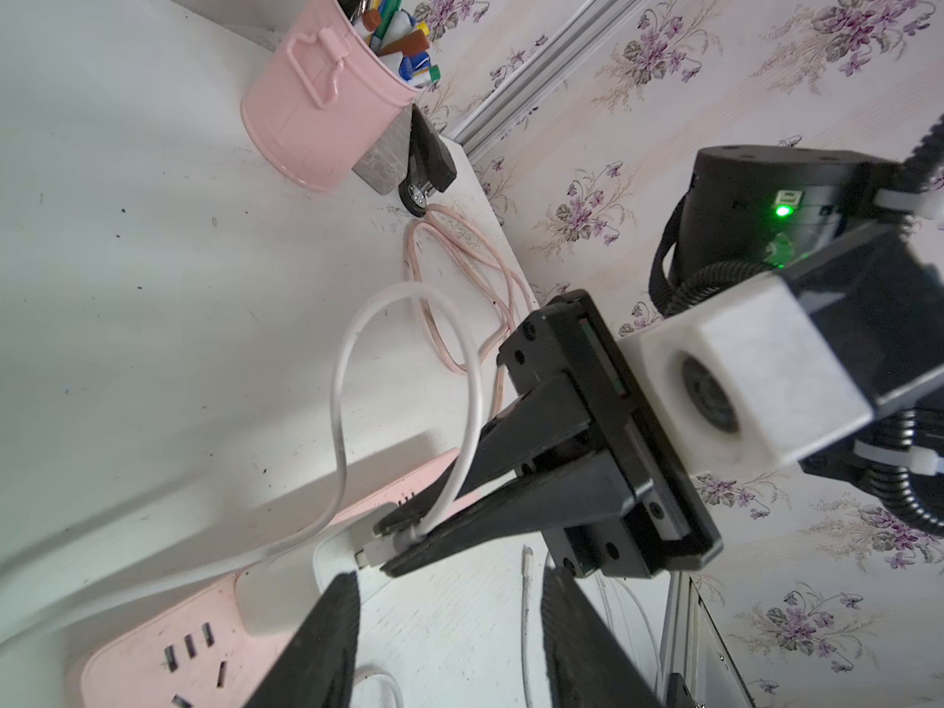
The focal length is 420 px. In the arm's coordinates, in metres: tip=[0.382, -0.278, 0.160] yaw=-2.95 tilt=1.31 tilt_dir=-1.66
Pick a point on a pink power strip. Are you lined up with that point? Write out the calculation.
Pink power strip: pixel (167, 678)
Where the gripper would land, going straight down: (222, 653)
Gap right in the image: about -0.016 m
Gap up in the image: about -0.008 m
Image right, in the arm's axes = (cos(yaw), sin(yaw)) = (cos(-2.95), sin(-2.95)) = (-0.982, -0.190)
Image up, in the arm's axes = (-sin(yaw), cos(yaw)) = (0.190, -0.982)
Move = gap right * image right + gap up * image up = -0.016 * (-0.982, -0.190) + (-0.008) * (0.190, -0.982) = (0.014, 0.011) m
New position = tip + move = (0.382, -0.278) + (0.014, 0.011) = (0.396, -0.267) m
Distance to move = sqrt(0.014^2 + 0.011^2) = 0.018 m
Lined up (within 0.02 m)? 0.018 < 0.02, so yes
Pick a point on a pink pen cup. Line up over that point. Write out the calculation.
Pink pen cup: pixel (326, 97)
Where the gripper would land, going straight down: (222, 653)
Gap right in the image: about -0.058 m, after correcting for the viewing angle (in raw pixels, the point is right of the landing spot)
Gap up in the image: about 0.292 m
Image right, in the arm's axes = (cos(yaw), sin(yaw)) = (cos(-2.95), sin(-2.95)) = (-0.982, -0.190)
Image up, in the arm's axes = (-sin(yaw), cos(yaw)) = (0.190, -0.982)
Move = gap right * image right + gap up * image up = -0.058 * (-0.982, -0.190) + 0.292 * (0.190, -0.982) = (0.112, -0.276) m
New position = tip + move = (0.382, -0.278) + (0.112, -0.276) = (0.494, -0.554) m
Distance to move = sqrt(0.112^2 + (-0.276)^2) = 0.298 m
Lined up already (within 0.02 m)? 0.298 >= 0.02, so no
